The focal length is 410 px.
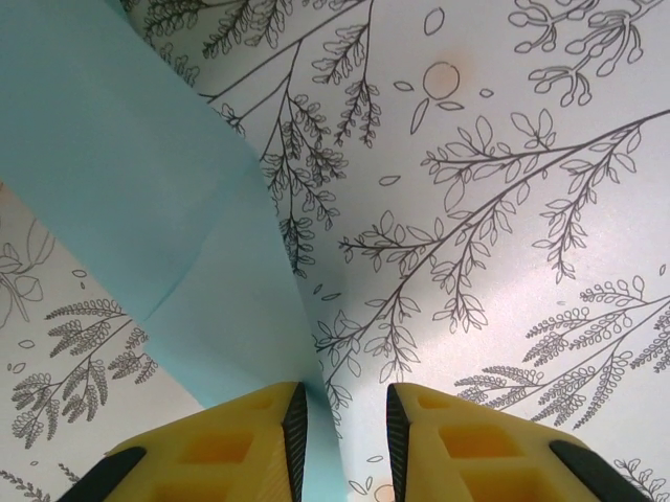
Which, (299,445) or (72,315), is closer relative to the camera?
(299,445)

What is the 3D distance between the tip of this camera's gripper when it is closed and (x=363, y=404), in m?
0.039

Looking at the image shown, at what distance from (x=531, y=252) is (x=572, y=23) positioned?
0.187 feet

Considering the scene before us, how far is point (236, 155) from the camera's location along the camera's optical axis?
0.112 metres

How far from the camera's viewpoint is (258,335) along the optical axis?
0.413 feet

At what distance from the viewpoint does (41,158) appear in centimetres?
11.7

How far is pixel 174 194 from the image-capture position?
0.117 m

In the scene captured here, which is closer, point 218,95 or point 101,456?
point 218,95

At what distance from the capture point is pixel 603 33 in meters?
0.097

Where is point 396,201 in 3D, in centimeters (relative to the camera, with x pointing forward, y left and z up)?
(11.1, -1.6, 1.4)

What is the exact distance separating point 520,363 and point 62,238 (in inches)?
5.66

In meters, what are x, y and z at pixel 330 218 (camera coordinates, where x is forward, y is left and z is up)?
(0.114, 0.002, 0.009)

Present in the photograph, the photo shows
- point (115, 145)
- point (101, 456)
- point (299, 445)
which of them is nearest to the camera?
point (299, 445)

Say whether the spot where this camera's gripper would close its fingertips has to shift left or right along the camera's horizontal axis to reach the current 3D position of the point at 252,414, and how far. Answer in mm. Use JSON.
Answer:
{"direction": "left", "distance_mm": 17}

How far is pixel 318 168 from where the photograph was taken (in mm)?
111

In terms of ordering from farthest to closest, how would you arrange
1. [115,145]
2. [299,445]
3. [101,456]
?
[101,456]
[115,145]
[299,445]

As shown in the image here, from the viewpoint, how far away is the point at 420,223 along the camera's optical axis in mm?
112

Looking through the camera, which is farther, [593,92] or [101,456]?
[101,456]

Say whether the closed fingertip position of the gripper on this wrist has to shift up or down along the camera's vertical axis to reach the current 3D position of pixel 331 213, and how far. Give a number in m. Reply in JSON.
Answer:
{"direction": "up", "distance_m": 0.045}

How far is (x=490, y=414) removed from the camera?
2.83 inches

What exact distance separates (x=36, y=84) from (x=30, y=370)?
0.306 ft

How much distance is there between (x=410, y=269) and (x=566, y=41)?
6.8cm

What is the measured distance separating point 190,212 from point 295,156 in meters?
0.035

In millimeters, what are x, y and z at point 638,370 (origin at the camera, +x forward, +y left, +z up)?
(118, -87, -35)

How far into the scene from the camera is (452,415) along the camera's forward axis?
0.072 meters

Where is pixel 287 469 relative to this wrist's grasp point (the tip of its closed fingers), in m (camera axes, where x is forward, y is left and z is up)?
(-0.019, 0.011, -0.006)

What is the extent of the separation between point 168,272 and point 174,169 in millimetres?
31
